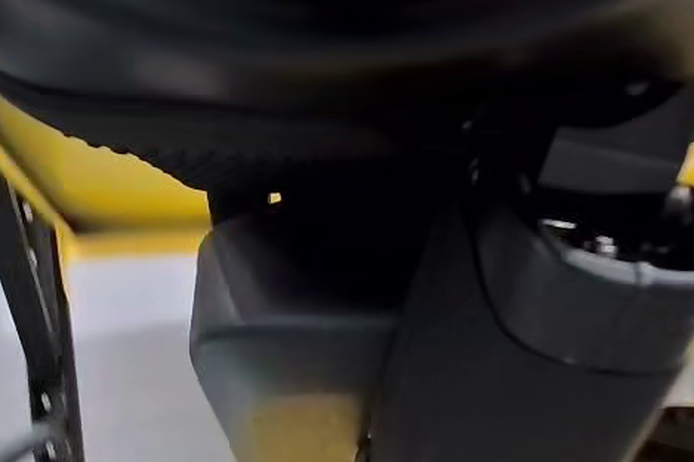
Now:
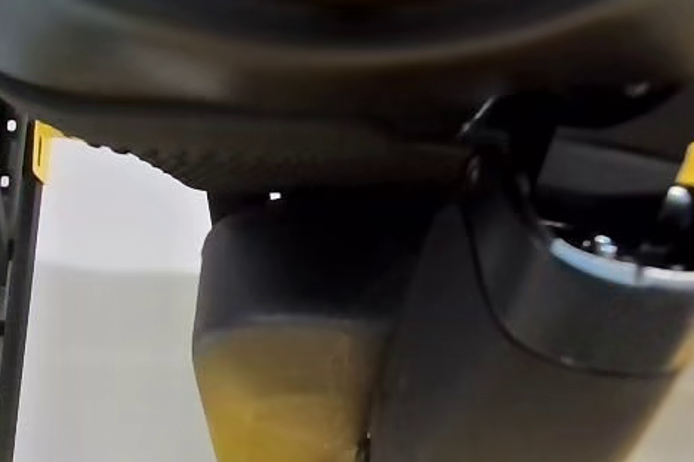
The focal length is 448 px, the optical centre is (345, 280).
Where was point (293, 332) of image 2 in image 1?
moved
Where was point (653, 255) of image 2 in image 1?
on the gripper
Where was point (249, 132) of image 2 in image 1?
on the gripper
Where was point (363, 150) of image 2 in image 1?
on the gripper
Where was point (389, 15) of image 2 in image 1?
on the gripper
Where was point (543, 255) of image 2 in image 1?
on the gripper
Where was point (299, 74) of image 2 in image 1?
on the gripper
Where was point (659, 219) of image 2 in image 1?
on the gripper
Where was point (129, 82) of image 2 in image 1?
on the gripper
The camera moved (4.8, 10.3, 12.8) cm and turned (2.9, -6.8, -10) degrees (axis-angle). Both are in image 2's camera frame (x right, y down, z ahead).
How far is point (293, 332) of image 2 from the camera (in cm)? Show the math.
In image 1: it moved, so can't triangulate
Depth ≈ 7.8 cm
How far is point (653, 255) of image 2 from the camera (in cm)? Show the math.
In image 1: it moves with the camera, so can't triangulate
Depth ≈ 6.0 cm
